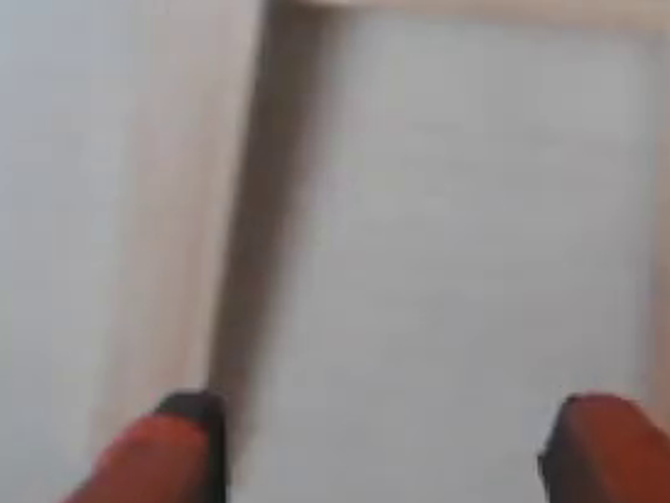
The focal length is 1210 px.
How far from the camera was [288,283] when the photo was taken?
19.0 centimetres

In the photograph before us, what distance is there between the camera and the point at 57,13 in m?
0.186

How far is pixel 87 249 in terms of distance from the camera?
7.57 inches

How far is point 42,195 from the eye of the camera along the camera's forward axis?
0.192m

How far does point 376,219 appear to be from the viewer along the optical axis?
18.5 centimetres

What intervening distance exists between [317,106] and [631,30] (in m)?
0.048

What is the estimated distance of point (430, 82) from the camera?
179 millimetres

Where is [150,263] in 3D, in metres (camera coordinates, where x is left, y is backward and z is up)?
(0.027, -0.181, -0.002)

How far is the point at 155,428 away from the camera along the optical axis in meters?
0.106

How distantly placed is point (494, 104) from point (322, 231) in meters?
0.033

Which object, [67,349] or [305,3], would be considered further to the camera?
[67,349]

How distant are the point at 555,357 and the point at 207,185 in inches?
2.33

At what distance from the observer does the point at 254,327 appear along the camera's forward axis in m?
0.192

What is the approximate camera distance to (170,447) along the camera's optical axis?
0.103m

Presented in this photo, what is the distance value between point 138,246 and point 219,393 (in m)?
0.029

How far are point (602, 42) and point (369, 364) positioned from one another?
0.061m

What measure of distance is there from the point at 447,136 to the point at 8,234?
0.234 ft

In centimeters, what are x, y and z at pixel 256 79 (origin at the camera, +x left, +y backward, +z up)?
(1.1, -17.5, 2.5)

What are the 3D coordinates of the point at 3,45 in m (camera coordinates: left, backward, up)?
(0.051, -0.189, 0.032)
